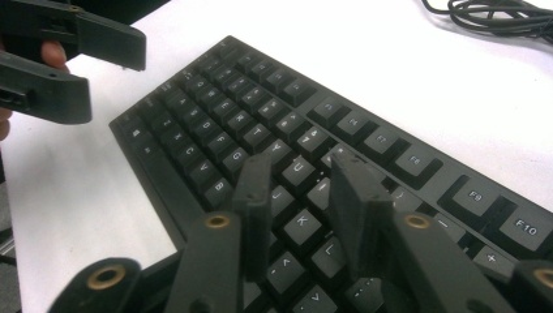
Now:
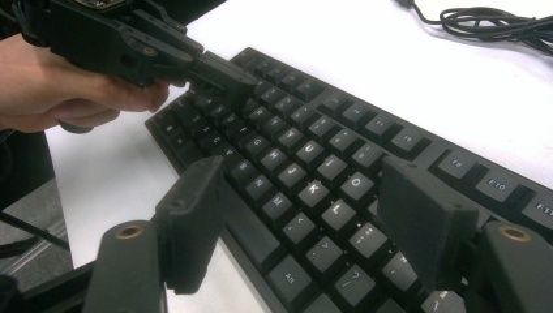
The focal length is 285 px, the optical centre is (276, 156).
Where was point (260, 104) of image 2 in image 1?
[240, 108]
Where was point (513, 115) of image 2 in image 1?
[533, 129]
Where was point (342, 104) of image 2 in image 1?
[336, 112]
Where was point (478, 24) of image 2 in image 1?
[491, 15]
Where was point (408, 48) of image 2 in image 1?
[411, 42]
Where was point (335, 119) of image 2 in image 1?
[328, 130]
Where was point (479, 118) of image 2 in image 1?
[493, 130]
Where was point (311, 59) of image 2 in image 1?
[300, 50]
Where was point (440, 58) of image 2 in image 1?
[447, 54]
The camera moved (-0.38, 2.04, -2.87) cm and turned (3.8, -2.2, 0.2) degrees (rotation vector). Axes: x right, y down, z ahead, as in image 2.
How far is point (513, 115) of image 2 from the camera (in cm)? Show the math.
Same point in image 1: (533, 129)
Lens distortion: small
With the camera's turn undone = (533, 129) rotated by (-3.8, 2.2, -0.2) degrees = (552, 146)
Disparity in x = 552 - 513 = 39 px
Pixels from centre = 552 - 276 = 276 px
Depth = (focal length * move right - pixels from centre * move ahead) / disparity = (285 * (-0.38) - 276 * (-2.87)) / 39 = (-108.3 - (-792.12)) / 39 = 683.82 / 39 = 17.5 cm
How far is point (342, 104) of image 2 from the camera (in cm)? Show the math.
Same point in image 1: (336, 112)
Lens distortion: small
With the camera's turn undone = (336, 112) rotated by (-3.8, 2.2, -0.2) degrees = (347, 131)
Disparity in y = 131 - 104 = 27 px
Pixels from centre = 131 - 156 = -25 px
Depth = (focal length * move down - pixels from centre * move ahead) / disparity = (285 * 2.04 - (-25) * (-2.87)) / 27 = (581.4 - 71.75) / 27 = 509.65 / 27 = 18.9 cm
